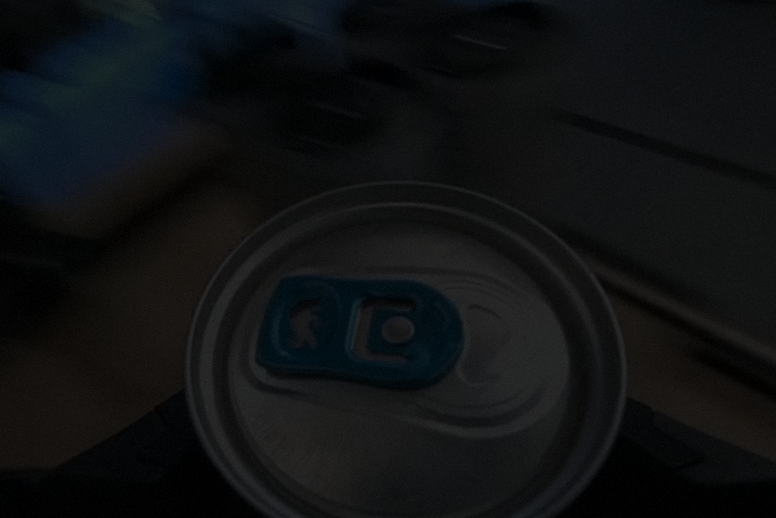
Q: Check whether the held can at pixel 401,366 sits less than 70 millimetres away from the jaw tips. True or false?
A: True
